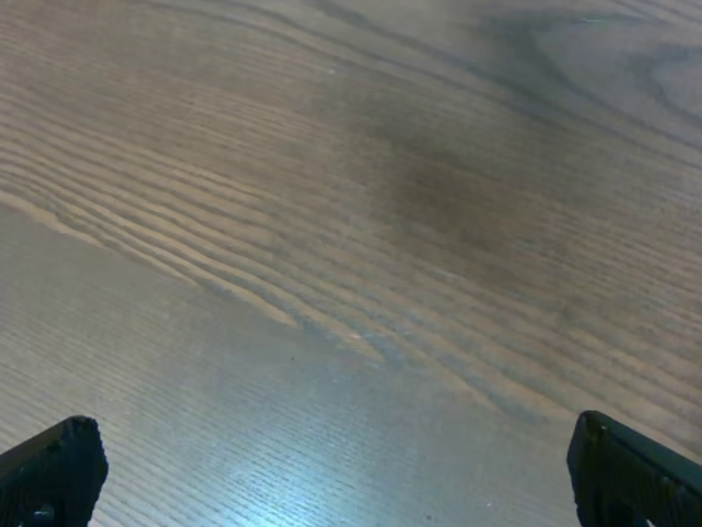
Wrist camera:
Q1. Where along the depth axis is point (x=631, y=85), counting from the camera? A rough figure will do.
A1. The camera is 345 millimeters from point (x=631, y=85).

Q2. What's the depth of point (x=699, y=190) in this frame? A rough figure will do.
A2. Somewhere near 328 millimeters.

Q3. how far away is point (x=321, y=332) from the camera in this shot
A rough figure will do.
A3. About 328 millimeters.

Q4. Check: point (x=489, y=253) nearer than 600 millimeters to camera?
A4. yes

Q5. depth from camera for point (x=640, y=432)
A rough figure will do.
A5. It's 303 millimeters away.

